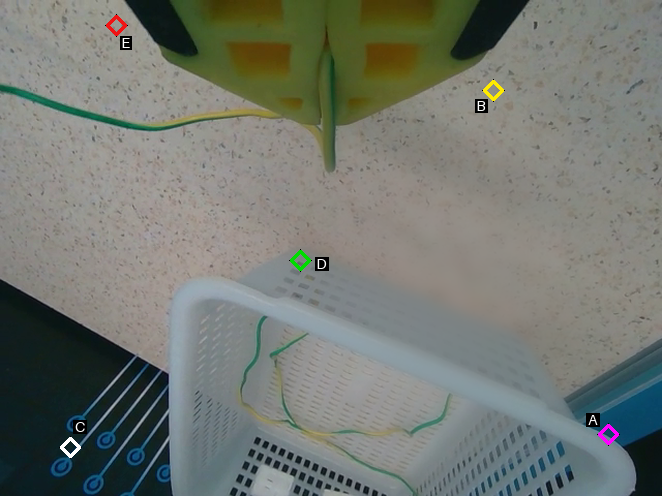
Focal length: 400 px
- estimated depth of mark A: 340 millimeters.
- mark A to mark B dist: 311 millimeters.
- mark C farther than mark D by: 131 millimeters.
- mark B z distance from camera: 218 millimeters.
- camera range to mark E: 261 millimeters.
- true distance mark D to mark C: 344 millimeters.
